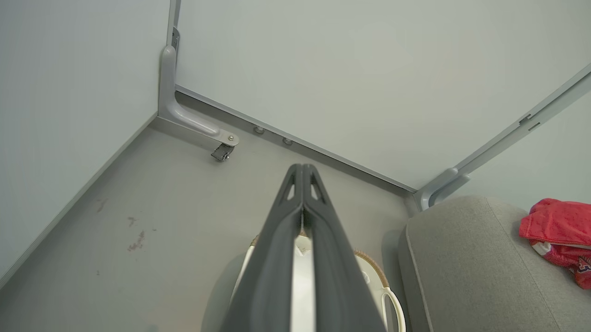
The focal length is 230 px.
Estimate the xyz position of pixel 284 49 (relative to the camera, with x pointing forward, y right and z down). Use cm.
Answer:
(55.0, -3.0, -27.0)

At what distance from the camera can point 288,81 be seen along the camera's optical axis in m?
0.609

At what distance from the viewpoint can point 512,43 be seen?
0.494 meters

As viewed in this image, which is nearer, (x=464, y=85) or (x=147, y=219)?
(x=147, y=219)

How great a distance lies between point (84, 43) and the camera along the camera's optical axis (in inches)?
10.00

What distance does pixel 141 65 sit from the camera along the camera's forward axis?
39.6 cm

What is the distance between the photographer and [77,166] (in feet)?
1.094

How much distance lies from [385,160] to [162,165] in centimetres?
68.4

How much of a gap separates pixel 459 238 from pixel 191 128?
0.688 metres

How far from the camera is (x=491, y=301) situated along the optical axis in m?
0.385

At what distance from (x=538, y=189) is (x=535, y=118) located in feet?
1.201

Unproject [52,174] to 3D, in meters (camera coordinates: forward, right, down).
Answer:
(0.288, -0.337, 0.023)

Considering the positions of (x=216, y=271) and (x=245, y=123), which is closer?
(x=216, y=271)

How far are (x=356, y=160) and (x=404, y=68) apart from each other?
1.093ft

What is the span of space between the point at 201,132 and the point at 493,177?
0.992 meters

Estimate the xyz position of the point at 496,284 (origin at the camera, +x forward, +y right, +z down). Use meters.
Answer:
(0.392, 0.369, 0.234)

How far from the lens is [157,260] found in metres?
0.426

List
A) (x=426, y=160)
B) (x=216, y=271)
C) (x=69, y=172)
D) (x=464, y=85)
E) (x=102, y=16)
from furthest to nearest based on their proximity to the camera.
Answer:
(x=426, y=160), (x=464, y=85), (x=216, y=271), (x=69, y=172), (x=102, y=16)

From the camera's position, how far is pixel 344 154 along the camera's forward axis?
0.772 meters

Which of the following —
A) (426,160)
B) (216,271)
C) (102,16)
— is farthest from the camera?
(426,160)

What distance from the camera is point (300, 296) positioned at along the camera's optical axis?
1.389ft

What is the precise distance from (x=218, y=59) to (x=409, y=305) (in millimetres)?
794
